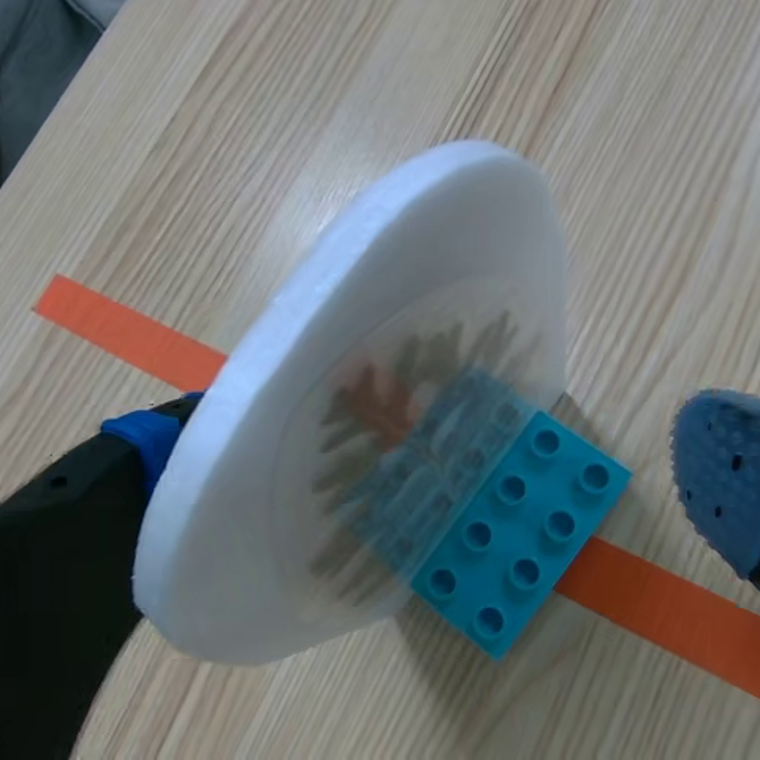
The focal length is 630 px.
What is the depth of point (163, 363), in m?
0.252
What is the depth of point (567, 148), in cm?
22.9
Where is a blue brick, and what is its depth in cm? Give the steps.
Location: (550, 491)
Endpoints: (453, 624), (585, 440)
Size in the image = √((585 - 453)² + (624 - 440)²) = 226 px
True size ≈ 6.4 cm
Depth = focal length × true size / size in the image = 630 × 6.4 / 226 = 17.8 cm
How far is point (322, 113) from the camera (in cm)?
26.4
